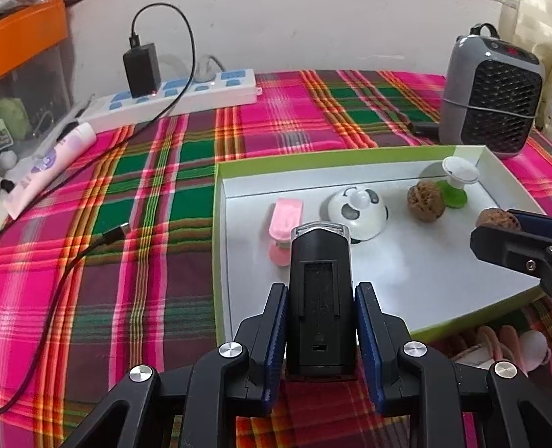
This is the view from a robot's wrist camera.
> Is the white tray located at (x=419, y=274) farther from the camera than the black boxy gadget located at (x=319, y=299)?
Yes.
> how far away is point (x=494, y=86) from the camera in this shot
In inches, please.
~8.0 inches.
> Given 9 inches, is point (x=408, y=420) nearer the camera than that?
Yes.
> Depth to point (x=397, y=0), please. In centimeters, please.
~41.3 centimeters.
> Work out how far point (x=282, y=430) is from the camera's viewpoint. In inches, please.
~4.9 inches.
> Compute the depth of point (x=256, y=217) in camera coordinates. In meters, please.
~0.220 meters.
